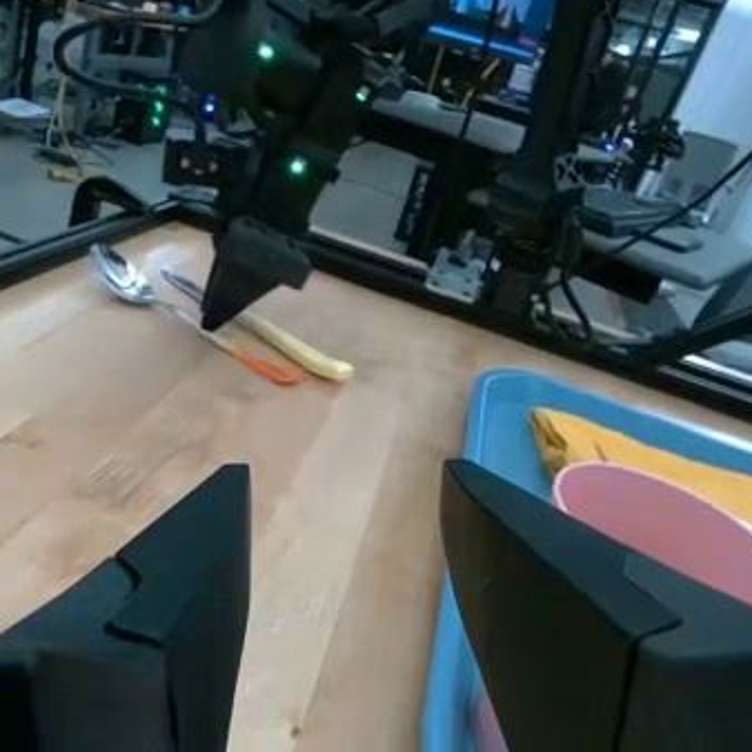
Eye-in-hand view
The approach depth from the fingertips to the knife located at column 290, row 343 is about 16.7 inches.
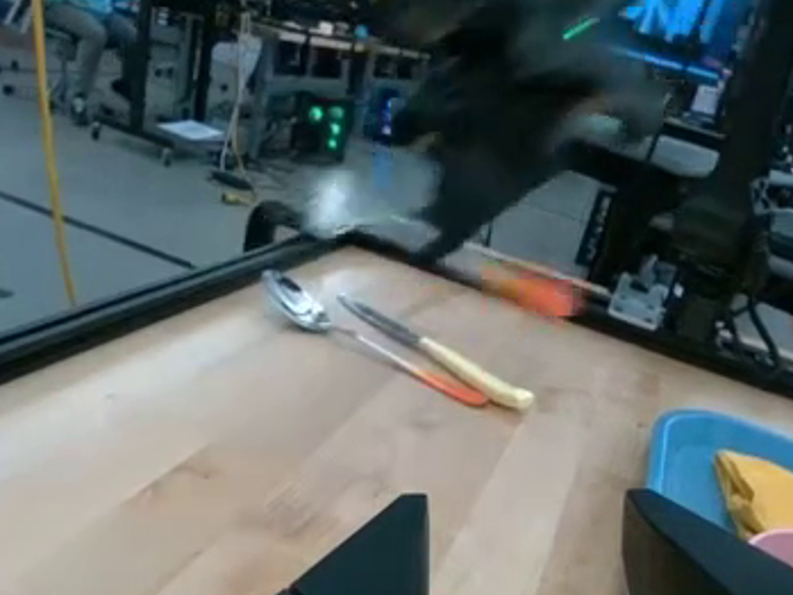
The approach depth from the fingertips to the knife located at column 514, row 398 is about 15.8 inches.
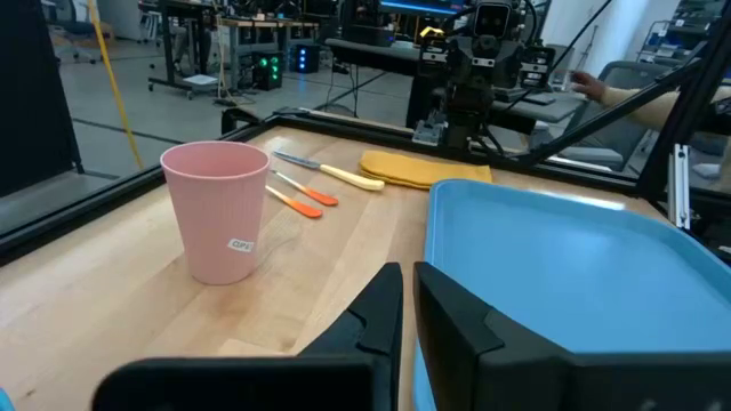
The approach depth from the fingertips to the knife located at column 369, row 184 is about 16.7 inches.
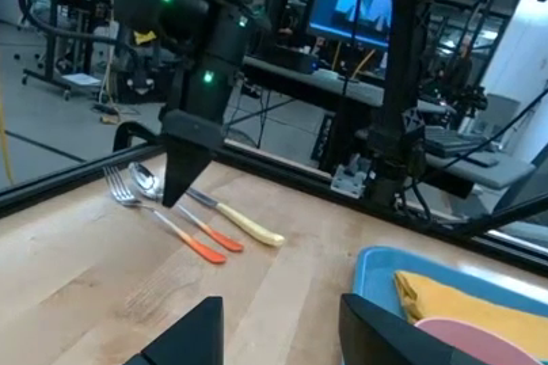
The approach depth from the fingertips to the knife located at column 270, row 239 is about 15.8 inches.
